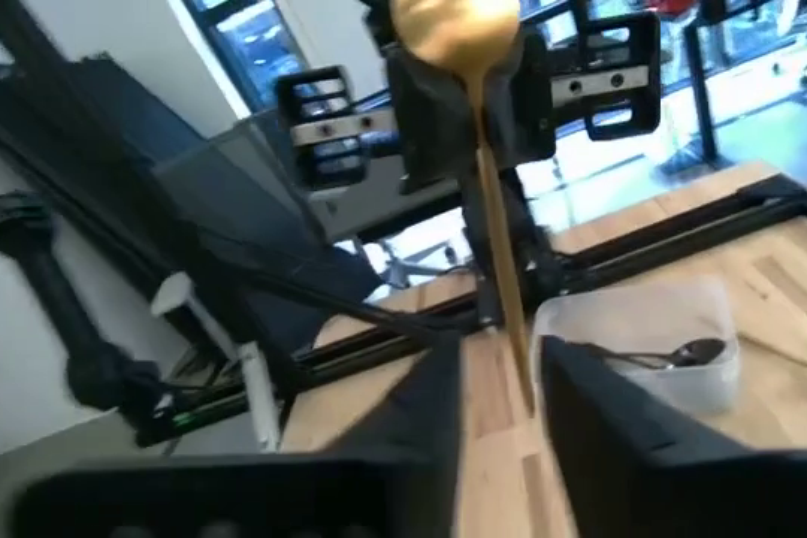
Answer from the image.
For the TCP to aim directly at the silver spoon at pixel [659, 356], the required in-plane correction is 187 mm right and 203 mm down.
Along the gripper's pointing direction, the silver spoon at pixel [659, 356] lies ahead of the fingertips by 337 mm.
